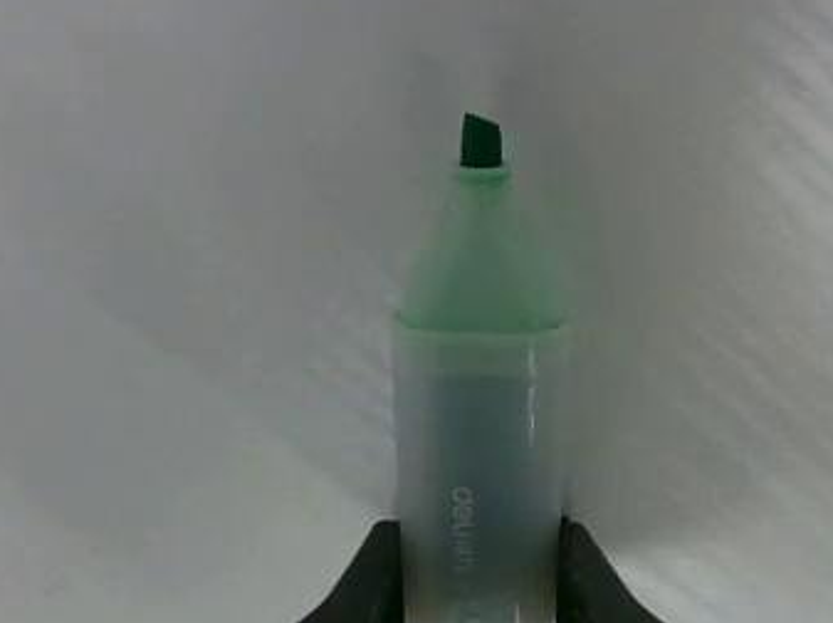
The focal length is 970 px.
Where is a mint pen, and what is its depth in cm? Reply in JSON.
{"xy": [480, 322], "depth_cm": 12.1}
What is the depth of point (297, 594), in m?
0.163
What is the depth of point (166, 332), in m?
0.147
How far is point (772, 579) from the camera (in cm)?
14.9
